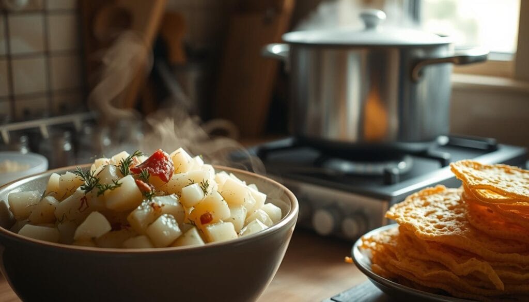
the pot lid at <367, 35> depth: 4.8 feet
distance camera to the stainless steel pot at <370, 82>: 4.7 feet
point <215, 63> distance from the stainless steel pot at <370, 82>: 2.5 feet
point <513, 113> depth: 6.0 feet
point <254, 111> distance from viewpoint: 6.6 feet
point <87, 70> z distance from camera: 6.0 feet
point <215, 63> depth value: 7.0 feet
